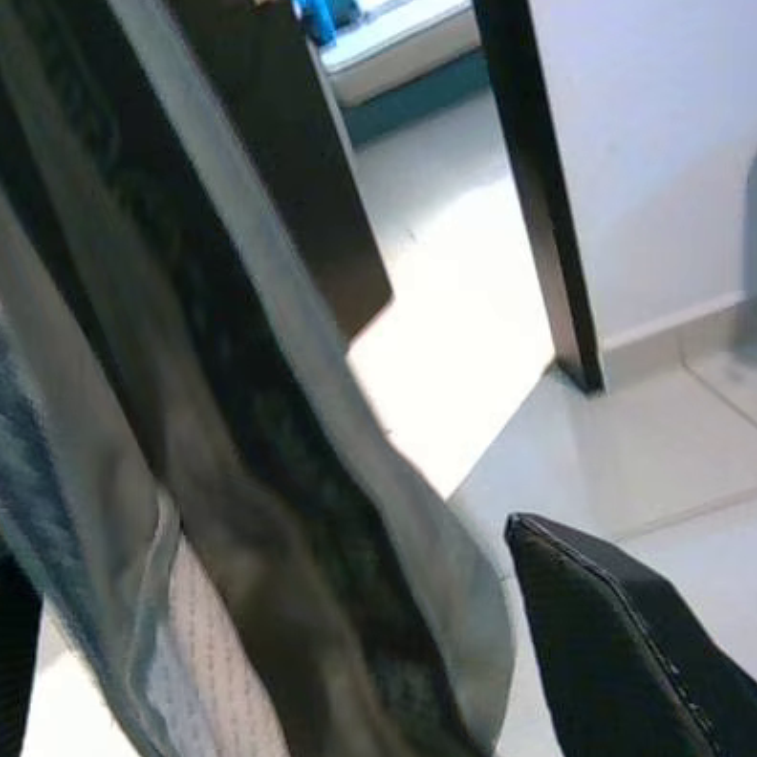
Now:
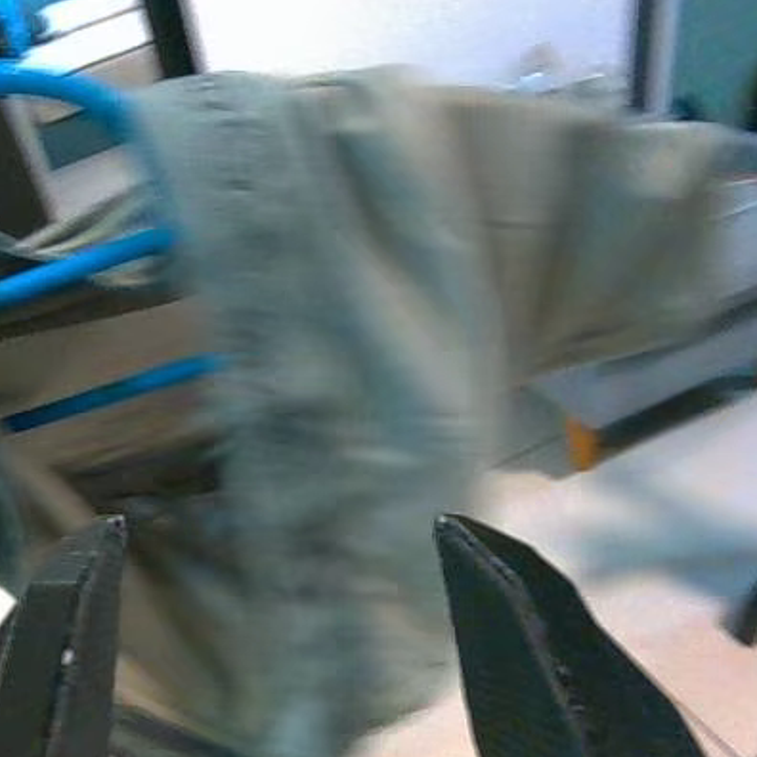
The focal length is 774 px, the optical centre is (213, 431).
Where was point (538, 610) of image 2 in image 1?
on the gripper
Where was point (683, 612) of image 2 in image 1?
out of view
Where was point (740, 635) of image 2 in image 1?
out of view
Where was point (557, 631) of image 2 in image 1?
on the gripper
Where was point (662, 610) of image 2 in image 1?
out of view
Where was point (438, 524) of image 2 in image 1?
on the gripper
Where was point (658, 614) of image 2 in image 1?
out of view
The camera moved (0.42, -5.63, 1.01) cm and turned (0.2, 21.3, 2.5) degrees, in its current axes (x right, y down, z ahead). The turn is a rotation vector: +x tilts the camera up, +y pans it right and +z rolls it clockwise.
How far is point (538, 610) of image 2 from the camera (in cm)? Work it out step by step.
Match in image 1: it moves with the camera, so can't triangulate
Depth: about 8.4 cm
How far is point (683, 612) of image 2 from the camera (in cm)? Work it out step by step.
Match in image 1: out of view, so can't triangulate
Depth: about 89.6 cm
